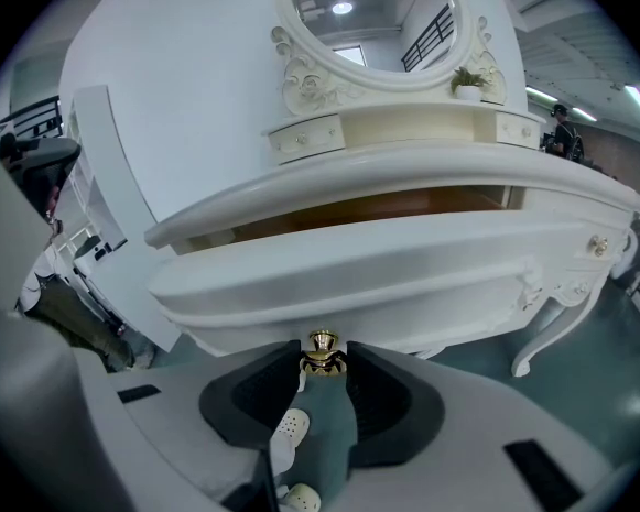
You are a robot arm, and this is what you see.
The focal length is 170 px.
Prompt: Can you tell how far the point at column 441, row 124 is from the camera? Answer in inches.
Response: That's 11.9 in.

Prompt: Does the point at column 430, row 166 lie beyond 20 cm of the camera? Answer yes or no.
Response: No

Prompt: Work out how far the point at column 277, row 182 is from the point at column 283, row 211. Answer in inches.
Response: 0.9 in

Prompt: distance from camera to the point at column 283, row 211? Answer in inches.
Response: 4.8 in.

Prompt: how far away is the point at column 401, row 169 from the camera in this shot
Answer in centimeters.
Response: Its depth is about 9.4 cm.

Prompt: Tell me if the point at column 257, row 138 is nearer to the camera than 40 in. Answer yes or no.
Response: Yes

